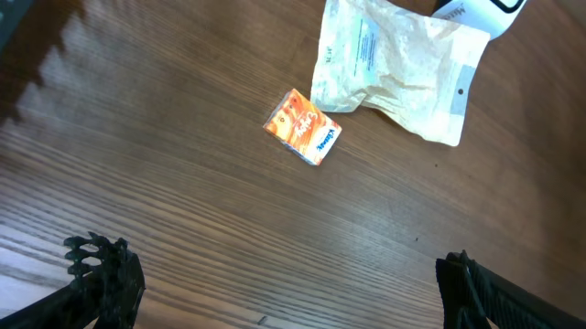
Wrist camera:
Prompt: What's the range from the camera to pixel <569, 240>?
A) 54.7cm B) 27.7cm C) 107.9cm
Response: A

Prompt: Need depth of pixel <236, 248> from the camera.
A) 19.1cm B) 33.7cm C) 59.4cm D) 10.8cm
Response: B

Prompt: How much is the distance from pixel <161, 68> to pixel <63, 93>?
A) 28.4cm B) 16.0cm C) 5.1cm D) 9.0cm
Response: D

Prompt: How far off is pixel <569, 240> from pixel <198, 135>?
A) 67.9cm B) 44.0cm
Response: A

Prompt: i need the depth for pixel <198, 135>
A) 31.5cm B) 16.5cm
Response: A

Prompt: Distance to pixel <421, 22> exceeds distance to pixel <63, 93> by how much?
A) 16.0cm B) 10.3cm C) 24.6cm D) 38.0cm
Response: B

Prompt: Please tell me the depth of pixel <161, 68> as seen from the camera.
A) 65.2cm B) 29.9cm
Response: B

